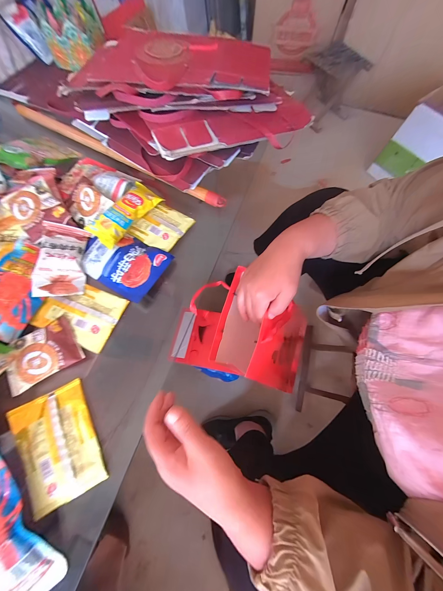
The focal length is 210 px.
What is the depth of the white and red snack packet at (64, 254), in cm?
39.7
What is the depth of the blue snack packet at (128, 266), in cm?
41.0
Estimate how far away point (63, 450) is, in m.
0.31
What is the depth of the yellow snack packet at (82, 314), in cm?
38.0
